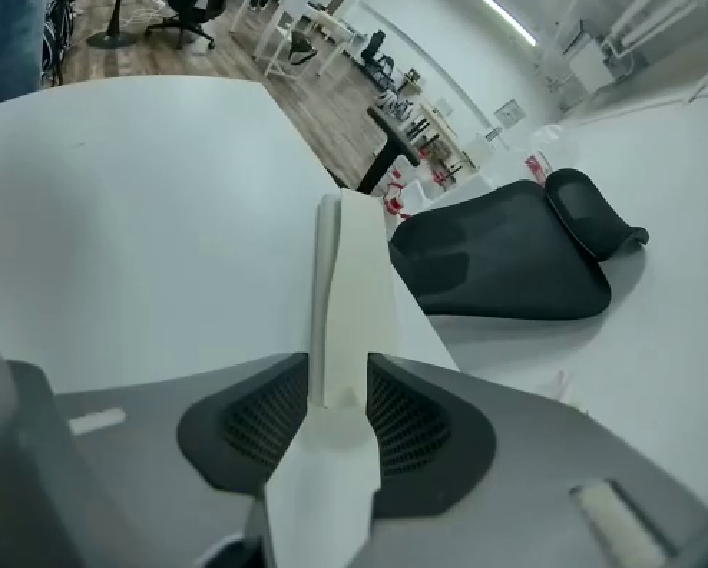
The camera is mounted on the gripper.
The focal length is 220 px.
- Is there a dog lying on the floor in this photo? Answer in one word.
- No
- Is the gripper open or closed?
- Closed around a pale object
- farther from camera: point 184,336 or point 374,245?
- point 374,245
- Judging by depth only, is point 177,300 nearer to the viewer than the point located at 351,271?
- yes
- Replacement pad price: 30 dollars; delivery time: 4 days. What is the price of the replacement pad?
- The replacement pad costs 30 dollars.
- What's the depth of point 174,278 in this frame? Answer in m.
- 0.092 m
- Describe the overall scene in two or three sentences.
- A gripper with dark textured pads holds a long pale object over a white tabletop in an office or workshop. A black mesh chair with a headrest stands beside the table against a white wall. Further back are a wood-look floor, more desks and chairs, and a bright ceiling light.
